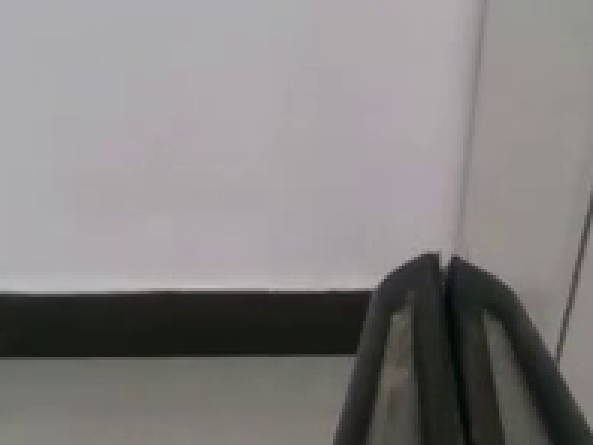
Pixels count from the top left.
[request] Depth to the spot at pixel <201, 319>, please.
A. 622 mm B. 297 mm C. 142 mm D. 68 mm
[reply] A.
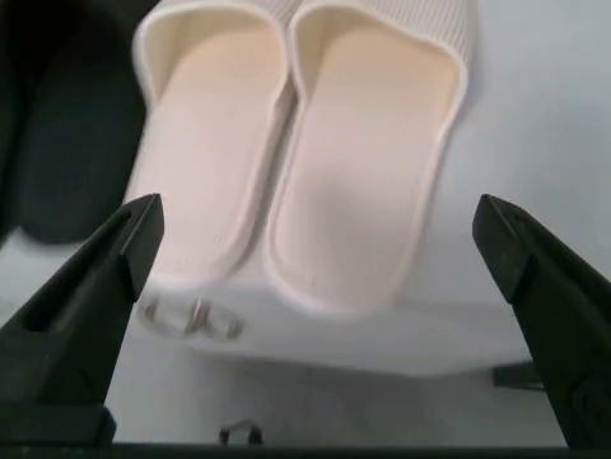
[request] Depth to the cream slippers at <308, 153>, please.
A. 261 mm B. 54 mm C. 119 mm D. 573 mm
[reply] A.
